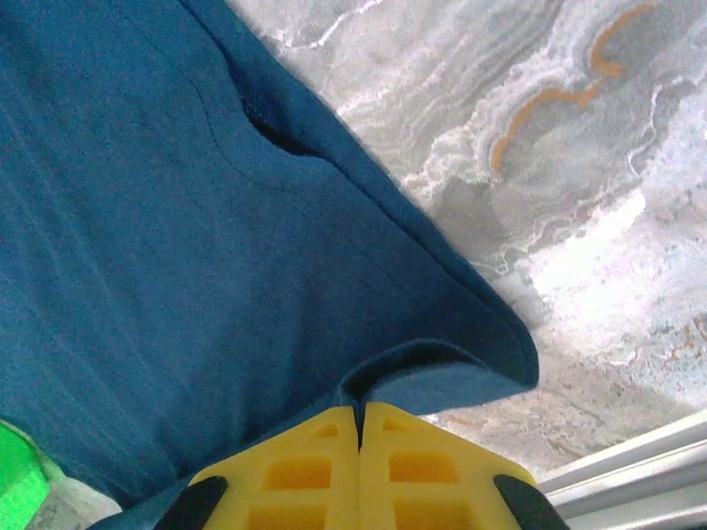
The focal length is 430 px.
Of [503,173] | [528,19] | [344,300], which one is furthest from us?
[344,300]

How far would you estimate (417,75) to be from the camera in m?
0.115

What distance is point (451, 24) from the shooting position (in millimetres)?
105

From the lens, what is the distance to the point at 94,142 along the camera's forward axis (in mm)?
178

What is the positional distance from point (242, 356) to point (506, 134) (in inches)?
6.64

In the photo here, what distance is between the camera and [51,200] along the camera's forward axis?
0.213 metres

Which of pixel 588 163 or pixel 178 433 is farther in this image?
pixel 178 433

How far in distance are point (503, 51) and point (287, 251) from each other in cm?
10.1

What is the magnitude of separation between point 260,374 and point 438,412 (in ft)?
0.307

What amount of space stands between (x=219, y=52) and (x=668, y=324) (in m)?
0.160

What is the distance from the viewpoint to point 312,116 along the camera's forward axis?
0.134m

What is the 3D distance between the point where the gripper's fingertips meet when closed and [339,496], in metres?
0.035

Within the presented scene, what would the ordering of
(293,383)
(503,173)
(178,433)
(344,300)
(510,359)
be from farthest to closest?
(178,433), (293,383), (344,300), (510,359), (503,173)

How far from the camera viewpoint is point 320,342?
0.191m

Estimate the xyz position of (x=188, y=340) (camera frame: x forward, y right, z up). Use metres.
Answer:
(0.238, -0.092, -0.042)

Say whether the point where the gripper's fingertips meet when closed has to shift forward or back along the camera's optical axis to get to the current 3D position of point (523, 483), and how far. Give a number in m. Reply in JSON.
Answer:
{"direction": "back", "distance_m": 0.032}

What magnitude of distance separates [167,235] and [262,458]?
5.92 inches

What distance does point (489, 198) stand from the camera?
127 millimetres

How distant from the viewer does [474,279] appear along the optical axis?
14.3 centimetres

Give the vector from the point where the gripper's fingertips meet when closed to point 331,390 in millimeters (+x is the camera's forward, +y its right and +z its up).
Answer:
(113, -12, -24)

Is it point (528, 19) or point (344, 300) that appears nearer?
point (528, 19)

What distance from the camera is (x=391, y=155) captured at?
0.431 ft

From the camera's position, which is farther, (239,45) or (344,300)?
(344,300)

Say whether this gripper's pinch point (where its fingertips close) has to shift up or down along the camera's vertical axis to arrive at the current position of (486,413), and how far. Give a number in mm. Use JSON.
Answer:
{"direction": "down", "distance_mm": 27}

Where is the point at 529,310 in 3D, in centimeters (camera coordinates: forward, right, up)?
(14.4, 5.9, -1.5)

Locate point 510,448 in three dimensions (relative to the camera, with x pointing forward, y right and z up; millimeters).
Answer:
(189, 69, -81)

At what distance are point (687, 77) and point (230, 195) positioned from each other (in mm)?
141
